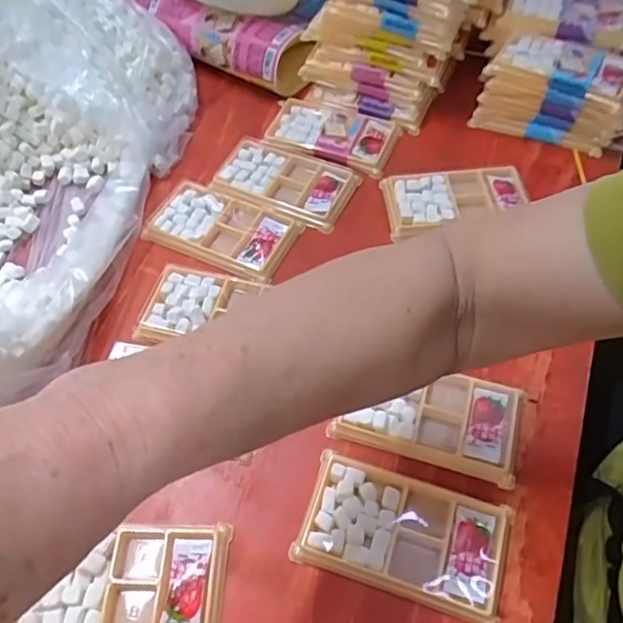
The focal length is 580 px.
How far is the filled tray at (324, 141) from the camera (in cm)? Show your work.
Edges: (275, 115), (390, 155)
Real size ≈ 13.1 cm
Size in the image = √((390 − 275)² + (155 − 115)²) = 122 px
Distance from the camera = focal length × real size / size in the image = 580 × 13.1 / 122 = 62.3 cm
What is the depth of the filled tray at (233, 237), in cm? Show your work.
Edges: (158, 208), (284, 257)
Real size ≈ 12.9 cm
Size in the image = √((284 − 158)² + (257 − 208)²) = 135 px
Distance from the camera = focal length × real size / size in the image = 580 × 12.9 / 135 = 55.4 cm
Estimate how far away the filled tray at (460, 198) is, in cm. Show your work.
Edges: (386, 211), (518, 173)
Real size ≈ 13.4 cm
Size in the image = √((518 − 386)² + (211 − 173)²) = 137 px
Distance from the camera = focal length × real size / size in the image = 580 × 13.4 / 137 = 56.7 cm
